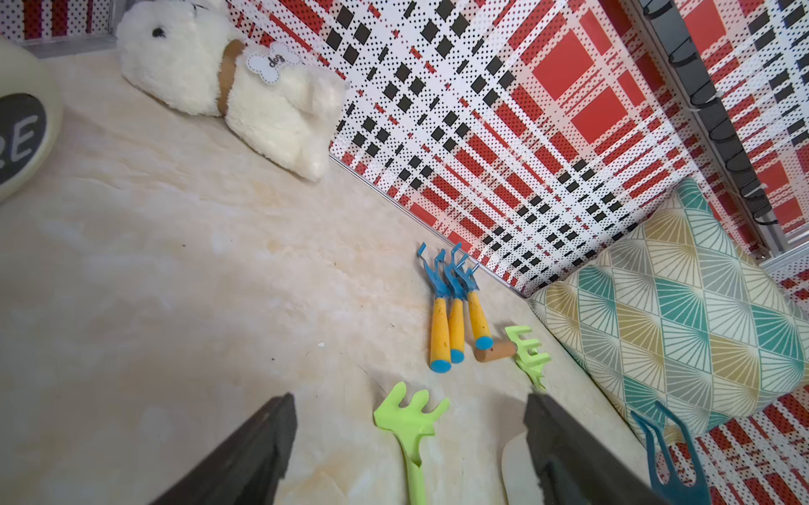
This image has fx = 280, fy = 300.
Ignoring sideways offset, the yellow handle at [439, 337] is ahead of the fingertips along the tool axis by 21.2 cm.
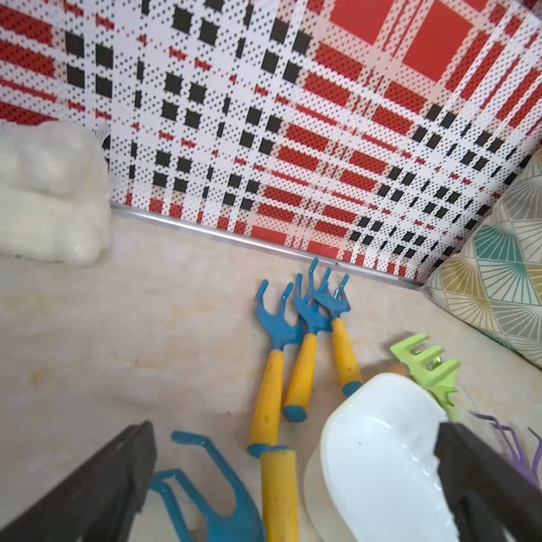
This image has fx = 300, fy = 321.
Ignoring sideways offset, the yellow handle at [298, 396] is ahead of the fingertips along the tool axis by 16.0 cm.
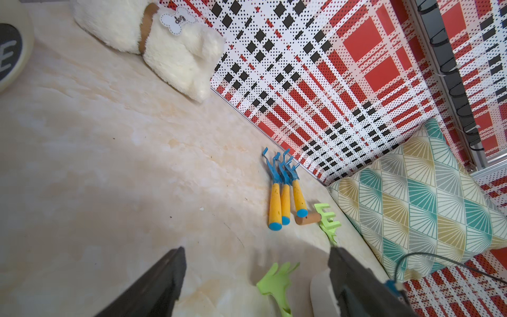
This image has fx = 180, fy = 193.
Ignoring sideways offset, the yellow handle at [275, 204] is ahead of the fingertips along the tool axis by 22.2 cm.
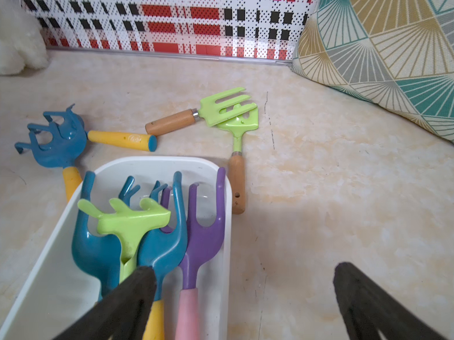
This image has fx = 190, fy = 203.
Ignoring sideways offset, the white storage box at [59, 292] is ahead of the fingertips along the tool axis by 4.8 cm.
